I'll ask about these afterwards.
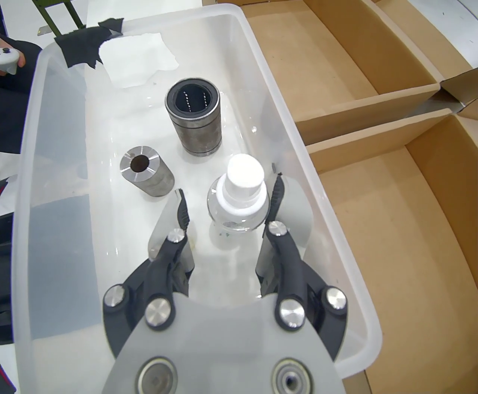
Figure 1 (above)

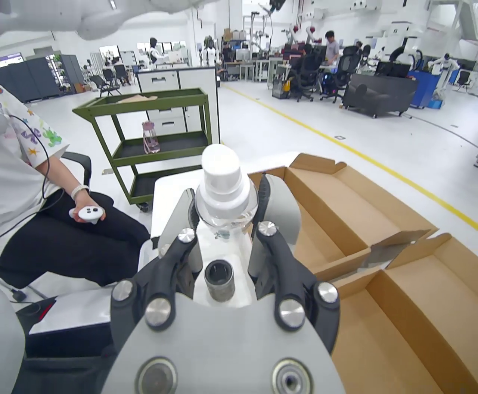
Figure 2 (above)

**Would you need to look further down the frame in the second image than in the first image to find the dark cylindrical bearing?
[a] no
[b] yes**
b

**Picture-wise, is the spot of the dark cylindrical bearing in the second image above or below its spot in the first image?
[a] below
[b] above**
a

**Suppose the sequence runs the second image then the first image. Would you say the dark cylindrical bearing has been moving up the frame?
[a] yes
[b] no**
a

